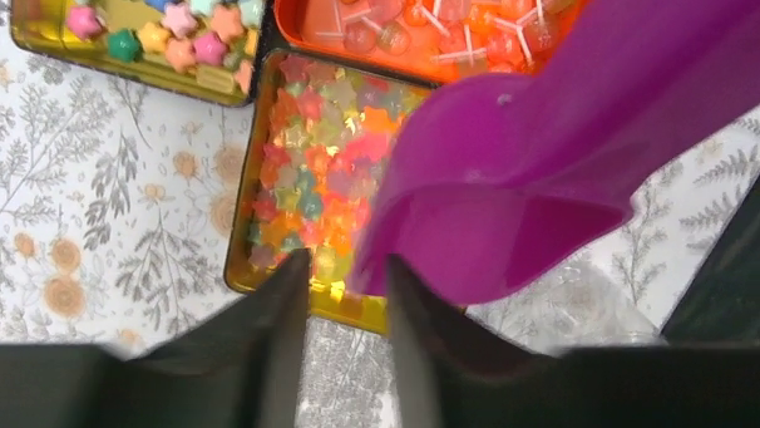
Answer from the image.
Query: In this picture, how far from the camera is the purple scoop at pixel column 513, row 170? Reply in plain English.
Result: Looking through the camera, the purple scoop at pixel column 513, row 170 is about 3.9 inches away.
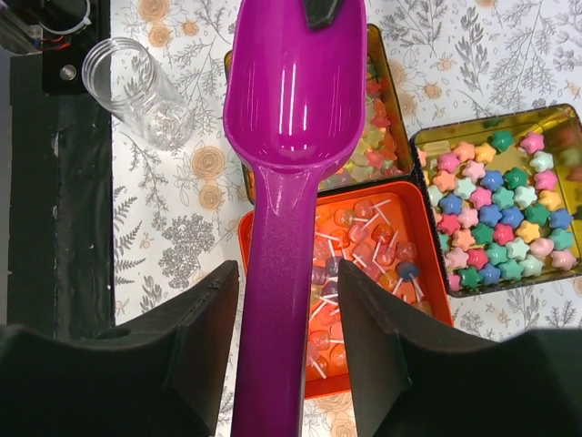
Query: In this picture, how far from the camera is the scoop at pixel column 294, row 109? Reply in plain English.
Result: Looking through the camera, the scoop at pixel column 294, row 109 is about 6.6 inches away.
